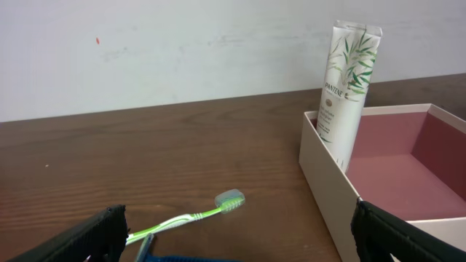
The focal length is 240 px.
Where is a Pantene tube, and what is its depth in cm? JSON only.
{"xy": [357, 36], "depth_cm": 24.3}
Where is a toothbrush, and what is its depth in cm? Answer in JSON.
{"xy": [230, 199], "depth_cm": 31.3}
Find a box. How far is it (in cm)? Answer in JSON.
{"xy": [405, 175], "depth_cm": 35.0}
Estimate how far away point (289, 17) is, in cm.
54.7
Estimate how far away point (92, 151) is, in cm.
44.9
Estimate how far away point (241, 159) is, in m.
0.40
